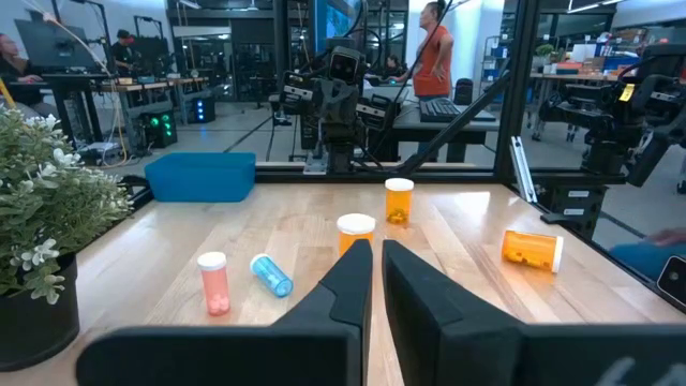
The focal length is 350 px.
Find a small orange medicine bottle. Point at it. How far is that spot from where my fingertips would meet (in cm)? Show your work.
Where the fingertips would meet: pixel (377, 256), depth: about 11.0 cm
Small orange medicine bottle: pixel (532, 250), depth: about 43.9 cm
Forward = object depth - fingertip depth = 43.9 - 11.0 = 32.9 cm
Right of the fingertips: about 22.7 cm
Down from the fingertips: about 5.0 cm
Straight-line distance = sqrt(forward^2 + right^2 + down^2) = sqrt(32.9^2 + 22.7^2 + 5.0^2) = 40.3 cm
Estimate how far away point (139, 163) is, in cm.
379.3
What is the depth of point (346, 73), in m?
0.589
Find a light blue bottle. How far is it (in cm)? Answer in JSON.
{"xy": [272, 277], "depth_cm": 38.9}
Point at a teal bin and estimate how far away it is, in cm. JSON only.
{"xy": [191, 177], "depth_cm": 62.6}
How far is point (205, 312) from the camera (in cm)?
35.7
